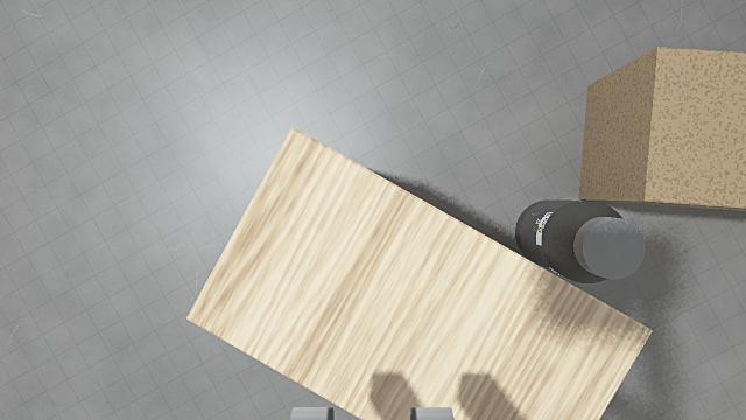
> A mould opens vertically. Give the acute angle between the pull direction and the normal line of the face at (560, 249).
66°.
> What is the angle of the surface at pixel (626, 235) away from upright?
90°.
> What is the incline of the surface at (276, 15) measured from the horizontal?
0°.
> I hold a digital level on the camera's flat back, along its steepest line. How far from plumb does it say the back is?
88°.
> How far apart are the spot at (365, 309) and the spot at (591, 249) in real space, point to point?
5.4 inches.
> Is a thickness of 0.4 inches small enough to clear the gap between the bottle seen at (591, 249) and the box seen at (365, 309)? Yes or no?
No.
